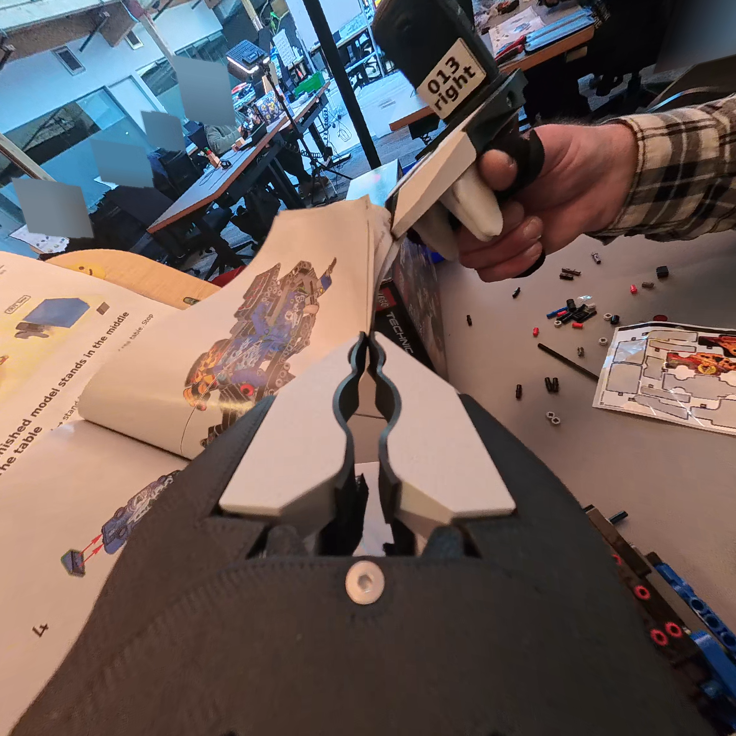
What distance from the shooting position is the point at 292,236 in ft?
0.624

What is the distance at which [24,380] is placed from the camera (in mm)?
179

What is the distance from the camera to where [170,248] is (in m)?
2.733

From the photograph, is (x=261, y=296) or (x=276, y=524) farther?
(x=261, y=296)

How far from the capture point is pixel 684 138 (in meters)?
0.210

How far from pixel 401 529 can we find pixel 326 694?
0.290m

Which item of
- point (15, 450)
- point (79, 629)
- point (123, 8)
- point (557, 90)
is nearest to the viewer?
point (79, 629)

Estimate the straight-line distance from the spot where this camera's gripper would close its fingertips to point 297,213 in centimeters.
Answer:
10.2

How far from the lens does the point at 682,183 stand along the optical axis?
220 millimetres

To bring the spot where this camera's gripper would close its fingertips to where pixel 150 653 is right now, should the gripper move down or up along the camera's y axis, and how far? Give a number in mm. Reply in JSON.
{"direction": "down", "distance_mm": 54}

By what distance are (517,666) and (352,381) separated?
2.96 inches

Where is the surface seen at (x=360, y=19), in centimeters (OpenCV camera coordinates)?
(-9.6, -472.2, 418.7)

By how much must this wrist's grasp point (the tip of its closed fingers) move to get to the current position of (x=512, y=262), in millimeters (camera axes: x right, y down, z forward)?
(108, -64, 79)

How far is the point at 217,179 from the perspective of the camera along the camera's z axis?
209.9 centimetres

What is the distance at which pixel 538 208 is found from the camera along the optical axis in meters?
0.225

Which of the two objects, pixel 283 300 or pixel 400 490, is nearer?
pixel 400 490

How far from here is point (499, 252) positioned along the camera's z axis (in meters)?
0.223

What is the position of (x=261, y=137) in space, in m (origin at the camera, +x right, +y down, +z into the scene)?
(-0.801, -1.732, 2.315)

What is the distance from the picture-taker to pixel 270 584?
0.049m

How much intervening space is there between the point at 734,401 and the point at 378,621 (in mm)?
371

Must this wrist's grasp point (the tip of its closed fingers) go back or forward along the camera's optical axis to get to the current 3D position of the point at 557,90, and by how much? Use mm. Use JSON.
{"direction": "forward", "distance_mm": 1249}

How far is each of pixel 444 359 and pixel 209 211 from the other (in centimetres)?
297.5

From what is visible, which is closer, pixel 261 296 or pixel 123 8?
pixel 261 296

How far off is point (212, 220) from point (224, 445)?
9.996 ft

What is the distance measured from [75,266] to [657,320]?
0.528m

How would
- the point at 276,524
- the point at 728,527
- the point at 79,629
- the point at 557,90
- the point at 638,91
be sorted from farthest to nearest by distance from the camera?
the point at 638,91 > the point at 557,90 > the point at 728,527 > the point at 79,629 > the point at 276,524

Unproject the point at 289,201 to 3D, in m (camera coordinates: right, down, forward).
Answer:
(-0.764, -1.615, 2.995)
